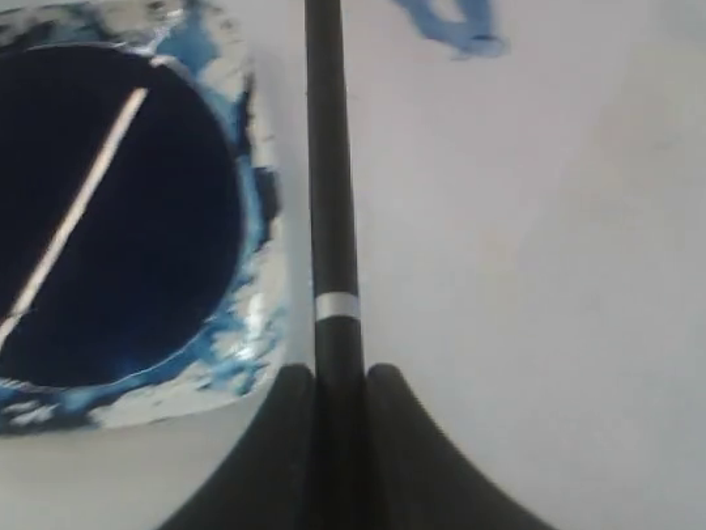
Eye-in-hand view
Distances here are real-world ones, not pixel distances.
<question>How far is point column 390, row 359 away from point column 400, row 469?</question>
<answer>26.2 cm or so.</answer>
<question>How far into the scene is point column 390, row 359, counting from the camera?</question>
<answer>Maybe 34.4 cm.</answer>
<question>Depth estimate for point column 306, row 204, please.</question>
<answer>It's 36.0 cm away.</answer>
